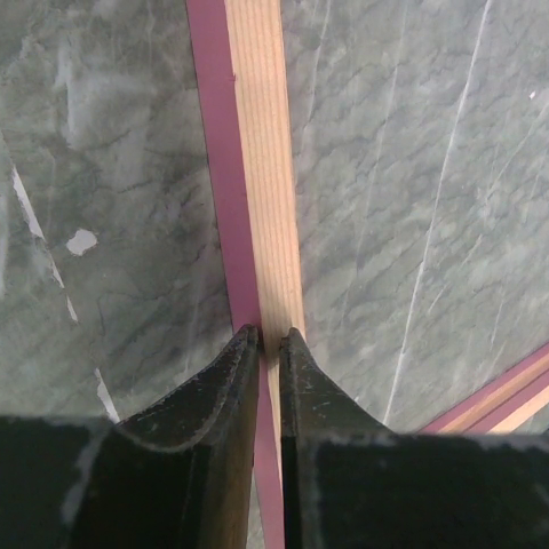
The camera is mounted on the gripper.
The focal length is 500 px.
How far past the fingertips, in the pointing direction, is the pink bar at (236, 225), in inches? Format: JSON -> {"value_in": 0.7}
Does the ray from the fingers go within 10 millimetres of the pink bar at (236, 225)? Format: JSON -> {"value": false}
